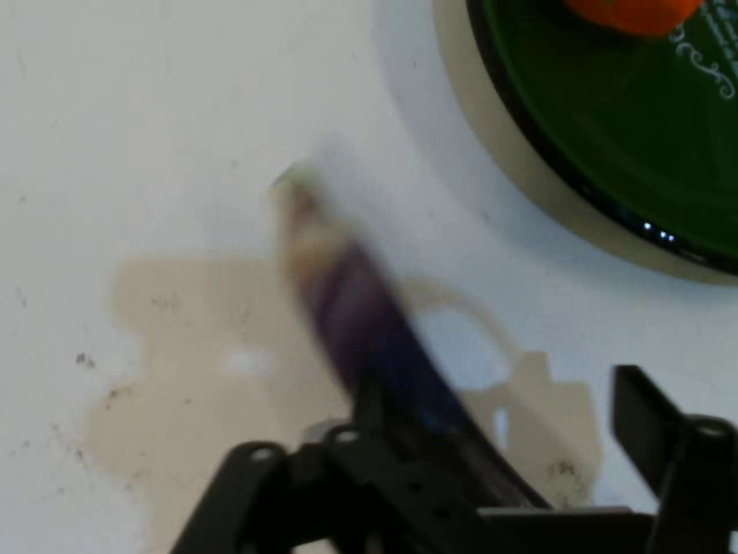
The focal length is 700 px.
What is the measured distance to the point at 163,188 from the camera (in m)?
0.247

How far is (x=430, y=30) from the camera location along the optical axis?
263mm

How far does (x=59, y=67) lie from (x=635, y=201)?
209 millimetres

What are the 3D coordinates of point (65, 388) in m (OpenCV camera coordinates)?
(-0.101, 0.037, 0.234)

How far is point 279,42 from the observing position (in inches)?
10.17

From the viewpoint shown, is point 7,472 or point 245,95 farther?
point 245,95

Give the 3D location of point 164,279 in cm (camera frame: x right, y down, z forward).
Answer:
(-7.1, 0.1, 24.1)

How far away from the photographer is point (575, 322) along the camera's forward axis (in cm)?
24.7

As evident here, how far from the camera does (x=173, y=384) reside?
236 mm

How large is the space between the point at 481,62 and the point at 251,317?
127 millimetres

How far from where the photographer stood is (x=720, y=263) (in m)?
0.233

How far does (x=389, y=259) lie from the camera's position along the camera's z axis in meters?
0.247

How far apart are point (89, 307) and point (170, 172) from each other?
0.178 ft

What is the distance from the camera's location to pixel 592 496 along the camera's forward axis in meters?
0.238

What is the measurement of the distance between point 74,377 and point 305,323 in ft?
0.257

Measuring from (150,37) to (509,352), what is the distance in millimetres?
172

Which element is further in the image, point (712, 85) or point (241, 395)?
point (712, 85)

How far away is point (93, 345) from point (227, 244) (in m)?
0.056

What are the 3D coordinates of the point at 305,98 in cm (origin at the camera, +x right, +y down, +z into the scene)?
(-2.4, -6.5, 25.5)

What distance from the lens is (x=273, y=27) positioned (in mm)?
259
